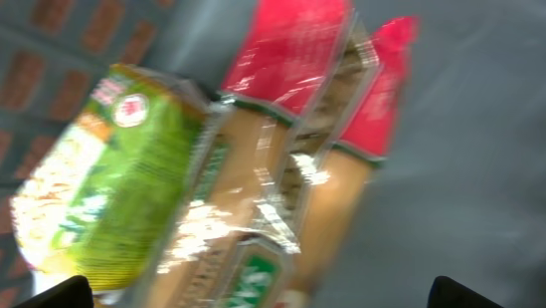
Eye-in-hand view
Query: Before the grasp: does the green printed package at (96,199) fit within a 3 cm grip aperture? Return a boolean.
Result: False
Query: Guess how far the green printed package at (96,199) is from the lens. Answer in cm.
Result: 14.2 cm
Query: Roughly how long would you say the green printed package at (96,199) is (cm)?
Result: 11.3 cm
